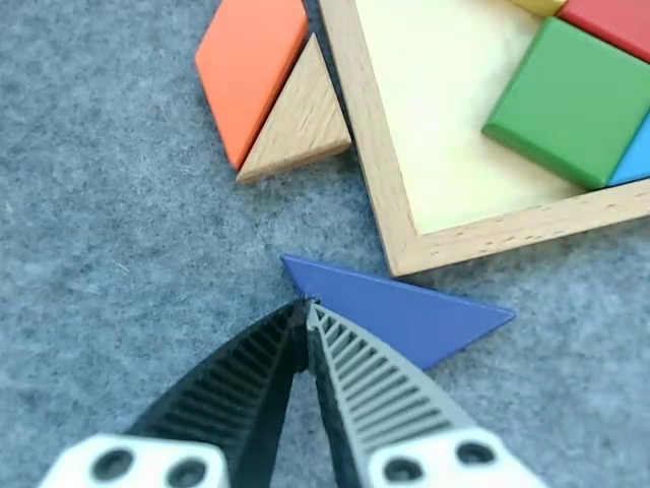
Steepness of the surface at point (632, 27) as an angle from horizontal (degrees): 0
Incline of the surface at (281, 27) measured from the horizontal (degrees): 2
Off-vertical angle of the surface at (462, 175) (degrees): 90
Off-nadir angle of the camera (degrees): 6
